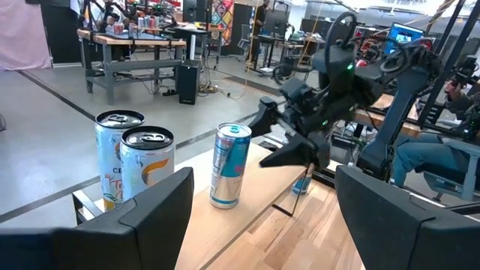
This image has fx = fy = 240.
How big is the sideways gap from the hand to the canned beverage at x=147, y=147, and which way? Roughly 4.1 inches left for the canned beverage at x=147, y=147.
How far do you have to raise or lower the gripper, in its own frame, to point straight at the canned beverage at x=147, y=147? The gripper's vertical error to the canned beverage at x=147, y=147, expressed in its own frame, is 1.4 inches down.
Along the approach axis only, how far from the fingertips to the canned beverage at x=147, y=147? 5.0 inches from the fingertips.
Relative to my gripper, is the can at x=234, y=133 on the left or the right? Left for the can at x=234, y=133.
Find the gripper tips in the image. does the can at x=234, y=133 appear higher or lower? In the image, the can at x=234, y=133 appears higher than the gripper tips.
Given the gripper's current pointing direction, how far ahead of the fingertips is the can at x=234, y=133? About 8.8 inches.
